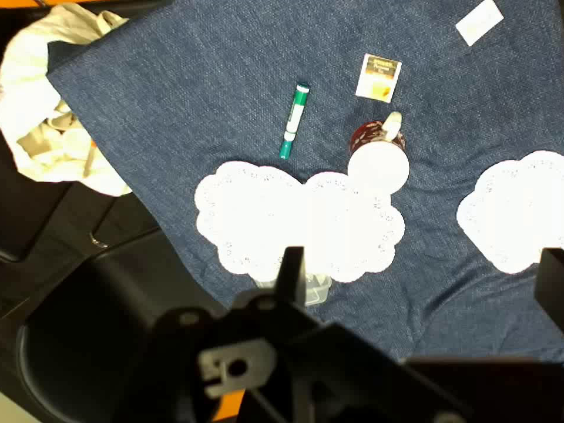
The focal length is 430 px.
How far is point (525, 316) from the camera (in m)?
0.94
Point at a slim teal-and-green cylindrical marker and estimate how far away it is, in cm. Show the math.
Pixel: (302, 90)
Edges: (283, 159), (303, 85)
Span in pixels = sqrt((303 - 283)^2 + (159 - 85)^2) = 77 px
True span ≈ 13.4 cm
Depth = focal length * true span / span in pixels = 430 * 13.4 / 77 = 74.8 cm
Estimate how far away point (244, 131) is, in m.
0.73
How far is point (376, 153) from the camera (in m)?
0.65
